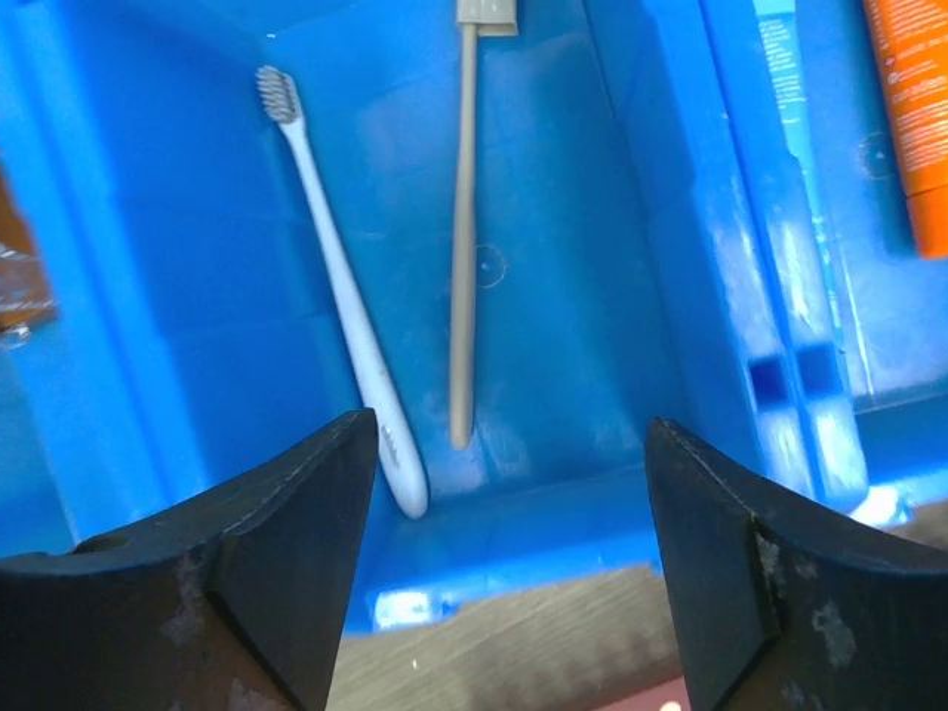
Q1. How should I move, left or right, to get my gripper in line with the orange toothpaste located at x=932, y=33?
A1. right

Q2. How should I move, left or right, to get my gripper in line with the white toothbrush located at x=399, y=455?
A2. left

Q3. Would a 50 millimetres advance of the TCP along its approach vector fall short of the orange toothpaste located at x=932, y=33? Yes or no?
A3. yes

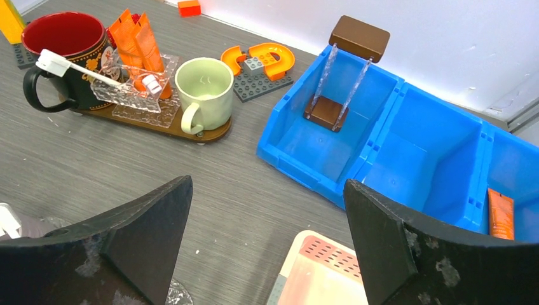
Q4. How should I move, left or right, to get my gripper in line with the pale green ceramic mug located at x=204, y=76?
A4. left

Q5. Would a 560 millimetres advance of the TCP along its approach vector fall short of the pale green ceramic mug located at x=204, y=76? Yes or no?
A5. no

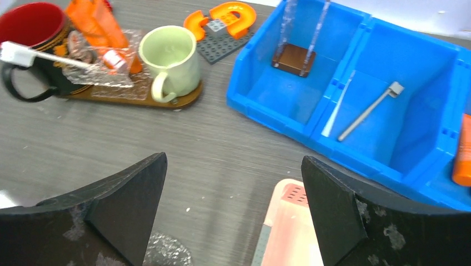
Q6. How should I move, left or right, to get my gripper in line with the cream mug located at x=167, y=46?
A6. left

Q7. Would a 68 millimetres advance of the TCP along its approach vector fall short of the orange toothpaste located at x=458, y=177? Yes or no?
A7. yes

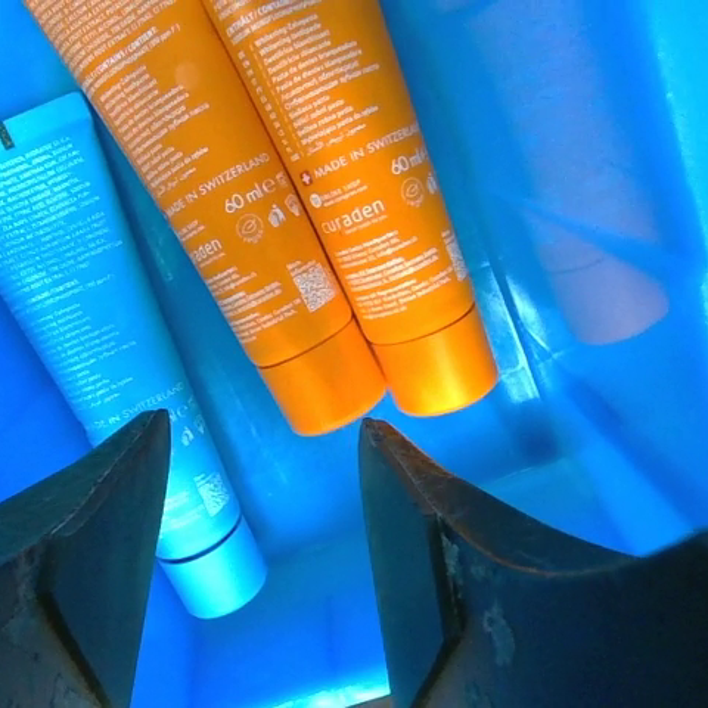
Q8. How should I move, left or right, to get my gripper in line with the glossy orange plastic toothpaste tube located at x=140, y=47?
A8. left

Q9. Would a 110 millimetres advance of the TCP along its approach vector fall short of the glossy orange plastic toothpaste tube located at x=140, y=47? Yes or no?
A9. no

